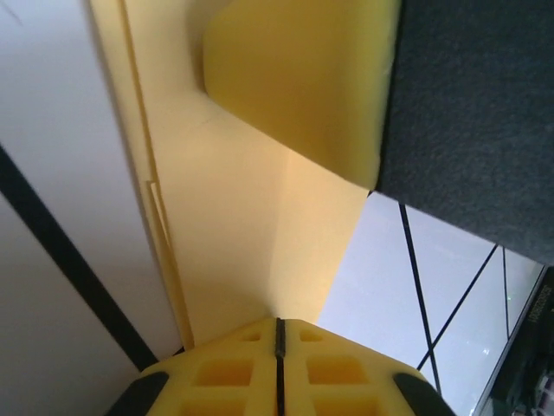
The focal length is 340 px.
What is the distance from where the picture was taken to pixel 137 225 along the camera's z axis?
0.068m

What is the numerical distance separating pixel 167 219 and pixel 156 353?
2.9 cm

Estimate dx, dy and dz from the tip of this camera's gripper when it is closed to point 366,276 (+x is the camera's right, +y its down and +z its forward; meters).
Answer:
(0.031, -0.011, 0.029)

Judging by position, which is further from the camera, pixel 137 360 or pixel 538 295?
pixel 538 295

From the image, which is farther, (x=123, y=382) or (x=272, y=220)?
(x=272, y=220)

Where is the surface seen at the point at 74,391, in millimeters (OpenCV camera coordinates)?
(-38, 34, 64)

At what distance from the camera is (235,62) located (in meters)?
0.060

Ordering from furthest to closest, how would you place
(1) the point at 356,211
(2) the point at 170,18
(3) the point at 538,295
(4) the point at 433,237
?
1. (3) the point at 538,295
2. (4) the point at 433,237
3. (1) the point at 356,211
4. (2) the point at 170,18

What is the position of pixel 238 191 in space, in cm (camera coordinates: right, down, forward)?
(-0.9, -0.4, 8.2)

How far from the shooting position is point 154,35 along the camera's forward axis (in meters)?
0.064

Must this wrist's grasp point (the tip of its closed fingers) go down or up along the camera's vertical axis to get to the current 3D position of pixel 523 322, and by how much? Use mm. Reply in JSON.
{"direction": "down", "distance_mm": 60}

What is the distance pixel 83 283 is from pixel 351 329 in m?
0.090

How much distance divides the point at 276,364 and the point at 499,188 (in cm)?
5.0

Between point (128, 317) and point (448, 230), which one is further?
point (448, 230)

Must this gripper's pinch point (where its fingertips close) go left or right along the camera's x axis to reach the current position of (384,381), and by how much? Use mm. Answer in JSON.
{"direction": "right", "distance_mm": 18}

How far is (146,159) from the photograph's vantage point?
67 mm

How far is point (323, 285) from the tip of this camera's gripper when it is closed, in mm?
22

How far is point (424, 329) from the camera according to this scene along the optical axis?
0.160 metres

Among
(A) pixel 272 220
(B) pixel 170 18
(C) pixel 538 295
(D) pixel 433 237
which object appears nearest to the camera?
(B) pixel 170 18

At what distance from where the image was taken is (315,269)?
0.341ft

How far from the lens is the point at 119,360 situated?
6.9cm

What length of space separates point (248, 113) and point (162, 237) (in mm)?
32

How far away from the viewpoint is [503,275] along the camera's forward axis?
0.756 feet

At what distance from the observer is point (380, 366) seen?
0.066 meters

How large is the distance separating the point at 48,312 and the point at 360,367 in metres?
0.059

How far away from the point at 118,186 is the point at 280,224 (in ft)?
0.139

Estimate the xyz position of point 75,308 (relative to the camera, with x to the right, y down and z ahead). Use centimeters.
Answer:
(-3.7, 1.8, 6.2)
